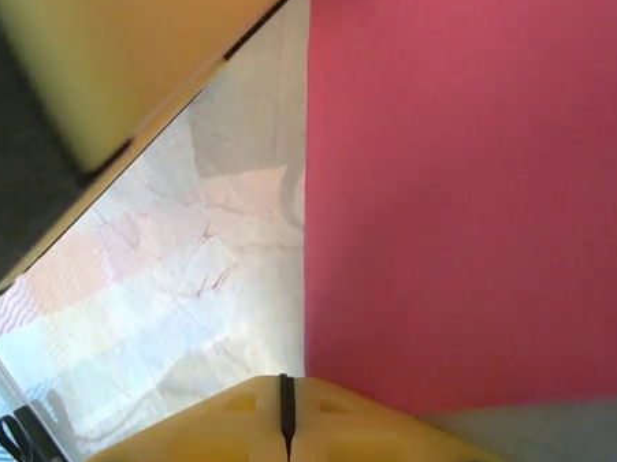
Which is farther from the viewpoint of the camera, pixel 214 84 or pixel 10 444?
pixel 10 444

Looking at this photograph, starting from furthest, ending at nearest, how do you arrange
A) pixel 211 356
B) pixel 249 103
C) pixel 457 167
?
pixel 211 356 → pixel 249 103 → pixel 457 167

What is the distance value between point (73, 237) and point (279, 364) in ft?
0.322

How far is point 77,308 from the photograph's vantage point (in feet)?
0.645

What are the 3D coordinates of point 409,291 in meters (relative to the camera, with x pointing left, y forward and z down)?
(-0.013, 0.072, 0.008)

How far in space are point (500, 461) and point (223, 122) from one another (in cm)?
6.2

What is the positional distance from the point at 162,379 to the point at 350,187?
0.357ft

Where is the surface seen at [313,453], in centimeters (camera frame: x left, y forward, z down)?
(-0.1, 6.7, 2.7)

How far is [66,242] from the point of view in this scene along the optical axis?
0.576ft

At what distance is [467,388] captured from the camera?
71 mm

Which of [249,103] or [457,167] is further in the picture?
[249,103]

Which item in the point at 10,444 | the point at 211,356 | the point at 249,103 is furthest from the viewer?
the point at 10,444

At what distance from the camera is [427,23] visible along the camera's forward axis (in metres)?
0.055

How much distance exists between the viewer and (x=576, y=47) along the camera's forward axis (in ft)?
0.153

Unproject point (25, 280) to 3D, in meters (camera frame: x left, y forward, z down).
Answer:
(0.134, 0.248, 0.024)

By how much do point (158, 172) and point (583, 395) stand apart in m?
0.085

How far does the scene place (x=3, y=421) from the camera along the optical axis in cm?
40.3

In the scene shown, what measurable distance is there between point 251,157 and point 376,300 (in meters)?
0.030

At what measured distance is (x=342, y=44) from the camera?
0.064m

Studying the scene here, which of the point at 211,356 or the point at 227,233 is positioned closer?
the point at 227,233

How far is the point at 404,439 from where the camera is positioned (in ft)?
0.234

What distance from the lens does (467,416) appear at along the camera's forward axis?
7.3cm

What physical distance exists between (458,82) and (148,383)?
0.144 meters
